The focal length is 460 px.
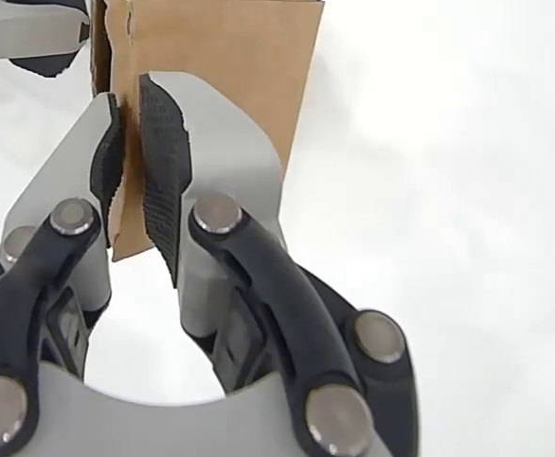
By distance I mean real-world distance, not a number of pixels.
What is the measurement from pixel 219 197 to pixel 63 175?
3.5cm

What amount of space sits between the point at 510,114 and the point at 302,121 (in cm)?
10.4

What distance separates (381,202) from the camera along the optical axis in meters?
0.282

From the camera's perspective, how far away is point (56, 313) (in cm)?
7.5

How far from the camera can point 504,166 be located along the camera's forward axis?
10.29 inches

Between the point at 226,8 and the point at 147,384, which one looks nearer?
the point at 226,8

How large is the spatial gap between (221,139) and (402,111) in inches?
7.14

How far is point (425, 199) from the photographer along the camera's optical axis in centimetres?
27.6

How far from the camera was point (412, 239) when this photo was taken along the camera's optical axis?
0.291 metres

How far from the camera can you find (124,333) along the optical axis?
364mm

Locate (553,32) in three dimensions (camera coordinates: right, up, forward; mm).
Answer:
(131, 90, 223)

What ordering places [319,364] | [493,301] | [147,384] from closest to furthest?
[319,364] → [493,301] → [147,384]

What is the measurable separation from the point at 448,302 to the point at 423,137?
4.20 inches

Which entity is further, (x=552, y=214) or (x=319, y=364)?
(x=552, y=214)

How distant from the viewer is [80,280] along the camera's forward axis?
81mm

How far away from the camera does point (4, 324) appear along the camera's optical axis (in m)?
0.065

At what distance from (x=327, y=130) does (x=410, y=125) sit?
0.043 metres

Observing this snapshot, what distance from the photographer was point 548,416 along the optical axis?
34.7 cm

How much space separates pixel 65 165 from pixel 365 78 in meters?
0.188

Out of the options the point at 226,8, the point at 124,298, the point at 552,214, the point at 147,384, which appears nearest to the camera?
the point at 226,8

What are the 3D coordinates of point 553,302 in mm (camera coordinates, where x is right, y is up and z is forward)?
(153, -40, 302)

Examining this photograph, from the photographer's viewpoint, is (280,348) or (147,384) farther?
(147,384)

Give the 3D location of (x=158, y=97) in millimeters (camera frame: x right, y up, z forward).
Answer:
(-29, 30, 104)
